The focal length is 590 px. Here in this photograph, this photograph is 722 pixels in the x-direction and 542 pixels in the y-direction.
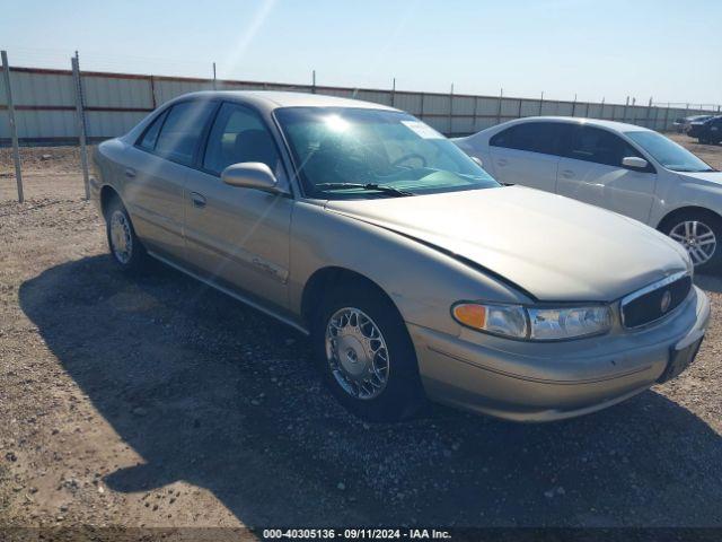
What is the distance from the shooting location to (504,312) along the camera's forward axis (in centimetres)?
249

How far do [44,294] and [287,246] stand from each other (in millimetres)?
2702

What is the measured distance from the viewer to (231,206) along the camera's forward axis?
3715 millimetres

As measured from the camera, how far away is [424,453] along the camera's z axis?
9.54ft

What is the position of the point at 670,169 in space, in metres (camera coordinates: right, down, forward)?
(3.36, -1.10, 6.39)

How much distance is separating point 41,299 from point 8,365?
4.05 ft

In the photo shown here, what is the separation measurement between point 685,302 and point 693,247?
12.0ft

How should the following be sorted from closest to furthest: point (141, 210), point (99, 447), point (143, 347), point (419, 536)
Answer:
point (419, 536) < point (99, 447) < point (143, 347) < point (141, 210)

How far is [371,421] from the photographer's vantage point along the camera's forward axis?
308cm

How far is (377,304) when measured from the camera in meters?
2.90

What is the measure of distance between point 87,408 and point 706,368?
3863 millimetres

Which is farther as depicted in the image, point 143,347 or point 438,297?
point 143,347

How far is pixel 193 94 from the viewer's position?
15.1 feet

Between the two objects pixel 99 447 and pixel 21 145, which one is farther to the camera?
pixel 21 145

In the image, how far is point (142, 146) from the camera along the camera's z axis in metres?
4.91

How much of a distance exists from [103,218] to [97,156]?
574mm

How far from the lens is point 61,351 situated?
3848 mm

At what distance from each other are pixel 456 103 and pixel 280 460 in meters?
25.0

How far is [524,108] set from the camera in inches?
1201

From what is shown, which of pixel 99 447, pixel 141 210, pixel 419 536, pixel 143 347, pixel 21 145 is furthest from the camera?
pixel 21 145

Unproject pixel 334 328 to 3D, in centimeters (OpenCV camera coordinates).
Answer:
(-14, 31, 319)

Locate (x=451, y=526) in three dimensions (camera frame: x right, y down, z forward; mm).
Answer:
(376, 1057, 2436)

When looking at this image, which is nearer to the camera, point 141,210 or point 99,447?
point 99,447
